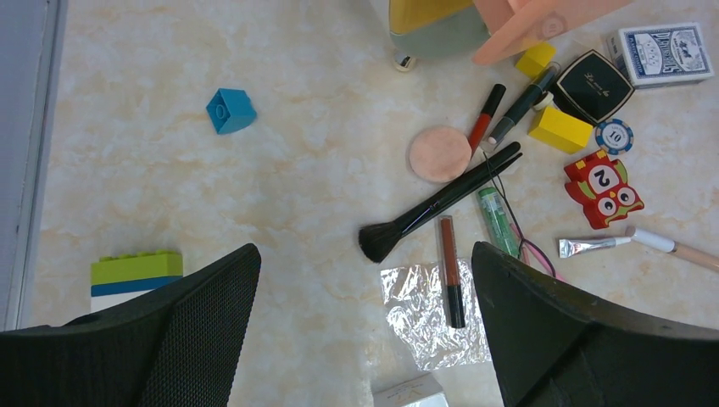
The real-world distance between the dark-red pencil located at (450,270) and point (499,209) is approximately 75 millimetres.
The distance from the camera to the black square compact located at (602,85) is 371 millimetres.
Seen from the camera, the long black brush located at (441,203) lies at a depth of 352 millimetres.
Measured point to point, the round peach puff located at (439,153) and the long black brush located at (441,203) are 49 millimetres apart.
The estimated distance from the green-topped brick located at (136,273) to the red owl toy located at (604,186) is 436 millimetres.
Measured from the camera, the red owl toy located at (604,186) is 353 millimetres away.
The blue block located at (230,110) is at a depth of 338 millimetres.
